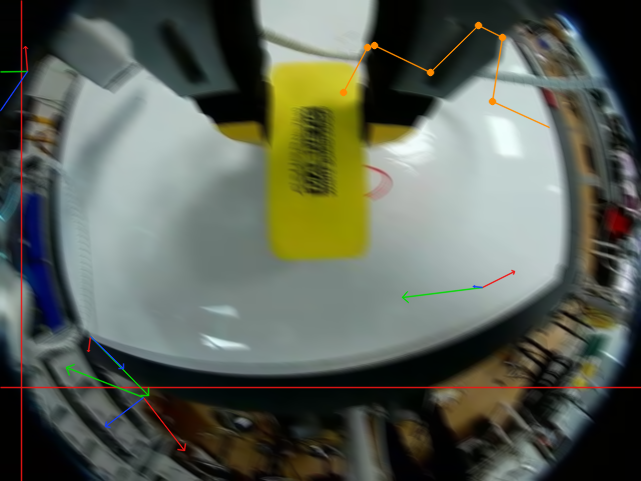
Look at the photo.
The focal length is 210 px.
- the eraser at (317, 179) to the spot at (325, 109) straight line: 3.5 centimetres
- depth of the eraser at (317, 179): 9.1 centimetres
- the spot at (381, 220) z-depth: 15.4 centimetres
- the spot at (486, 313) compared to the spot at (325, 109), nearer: the spot at (325, 109)
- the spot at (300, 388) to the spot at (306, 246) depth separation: 8.2 centimetres
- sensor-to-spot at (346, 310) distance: 16.3 centimetres
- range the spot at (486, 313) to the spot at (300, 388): 21.7 centimetres
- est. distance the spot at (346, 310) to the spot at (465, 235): 12.5 centimetres
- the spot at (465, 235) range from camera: 15.5 centimetres
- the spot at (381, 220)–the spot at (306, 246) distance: 8.1 centimetres
